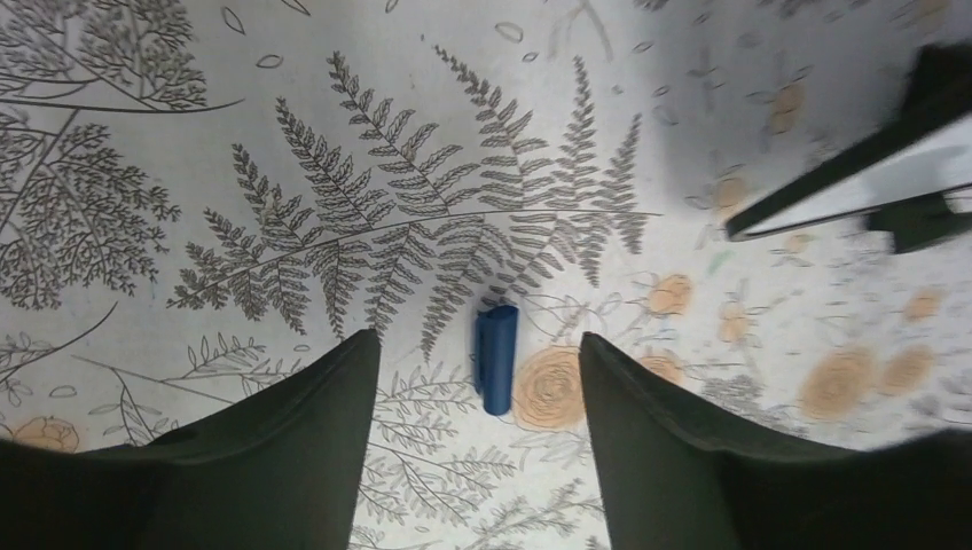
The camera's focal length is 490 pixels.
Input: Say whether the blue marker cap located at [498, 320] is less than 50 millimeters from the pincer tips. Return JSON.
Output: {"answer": true}
